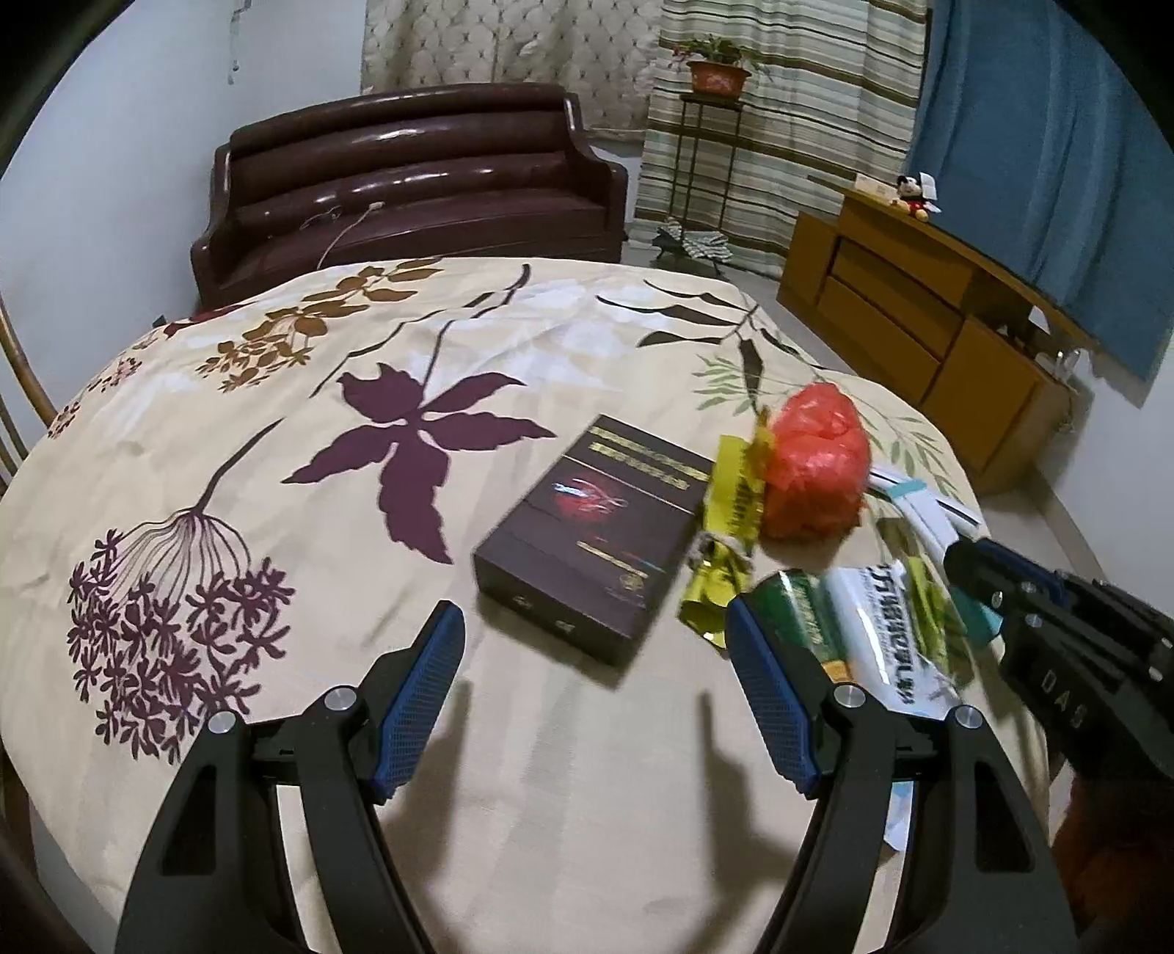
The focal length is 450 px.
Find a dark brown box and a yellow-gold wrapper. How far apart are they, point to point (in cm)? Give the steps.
Dark brown box: pixel (595, 529), depth ≈ 14.8 cm
Yellow-gold wrapper: pixel (723, 544), depth ≈ 15.4 cm
Offset in the image plane ≈ 4.6 cm
Depth offset = 15.4 − 14.8 = 0.6 cm
Straight-line distance = √(offset in the image plane² + depth offset²) = √(4.6² + 0.6²) = 4.6 cm
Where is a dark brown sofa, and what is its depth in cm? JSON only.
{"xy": [412, 184], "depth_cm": 159.4}
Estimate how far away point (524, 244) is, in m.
1.665
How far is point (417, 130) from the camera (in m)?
1.513
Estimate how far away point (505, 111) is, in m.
1.662
